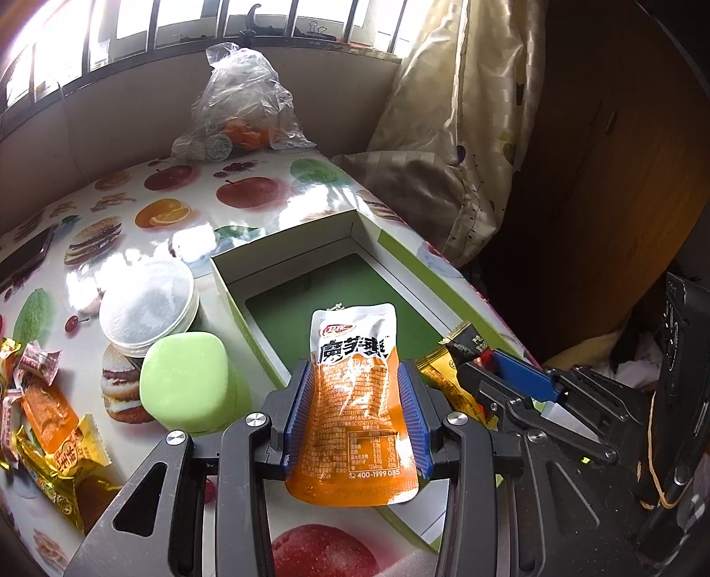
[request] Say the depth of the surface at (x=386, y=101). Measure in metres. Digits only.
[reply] 0.569
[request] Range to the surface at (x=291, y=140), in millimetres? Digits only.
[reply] 365
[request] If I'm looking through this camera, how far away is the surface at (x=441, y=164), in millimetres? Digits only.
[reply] 542
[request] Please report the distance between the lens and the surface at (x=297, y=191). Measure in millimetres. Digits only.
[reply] 331
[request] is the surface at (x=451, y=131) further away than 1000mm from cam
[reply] no
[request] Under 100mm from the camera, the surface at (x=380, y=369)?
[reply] no
